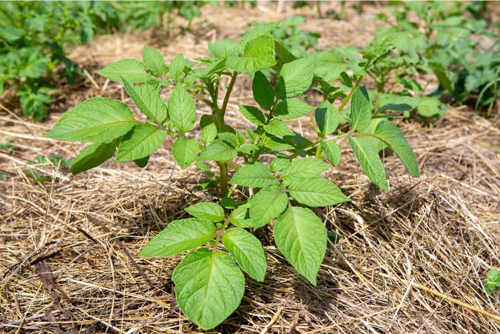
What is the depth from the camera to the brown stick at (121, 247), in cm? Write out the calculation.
Opposite edges: (86, 213), (153, 285)
True span across the line of sight ≈ 10.4 cm
Span in the image = √((153 − 86)² + (285 − 213)²) = 98 px
Focal length ≈ 820 px
Depth = focal length × true span ÷ span in the image = 820 × 10.4 ÷ 98 = 87.0 cm
